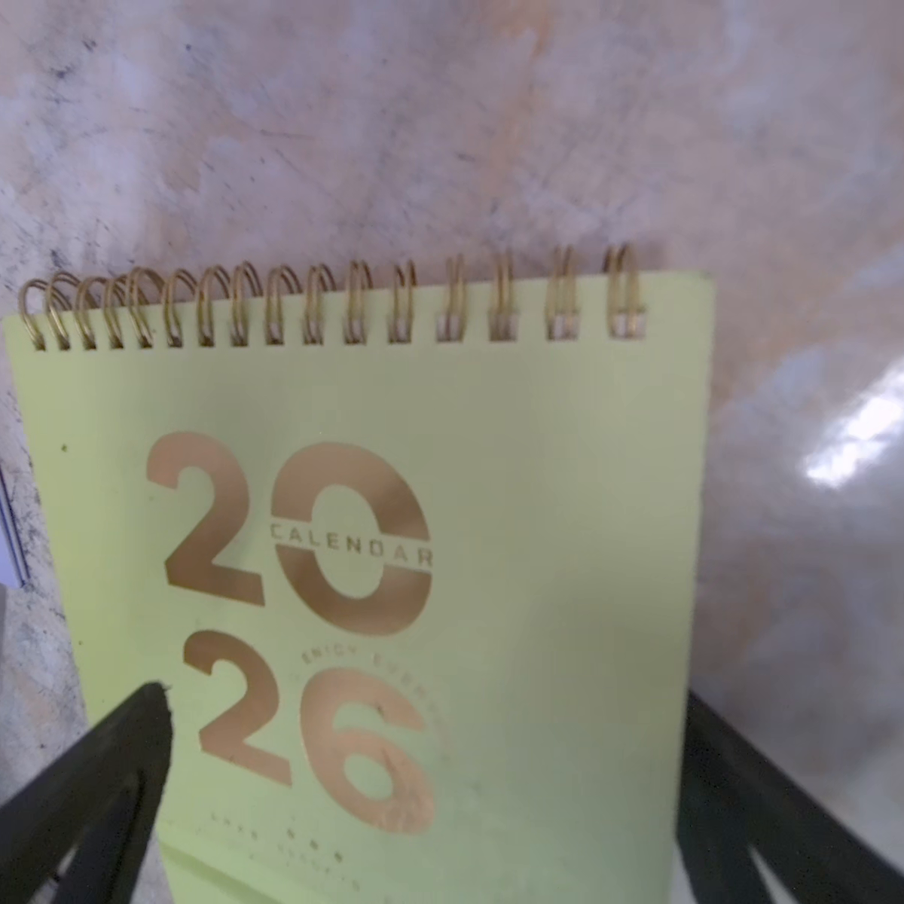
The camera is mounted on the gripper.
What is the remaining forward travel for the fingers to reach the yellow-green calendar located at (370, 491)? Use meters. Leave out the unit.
0.013
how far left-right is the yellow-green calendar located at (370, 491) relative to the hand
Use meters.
0.009 to the left
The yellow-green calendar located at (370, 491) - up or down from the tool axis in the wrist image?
up
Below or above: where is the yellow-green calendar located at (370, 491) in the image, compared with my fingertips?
above
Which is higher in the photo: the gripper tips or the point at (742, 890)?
the gripper tips
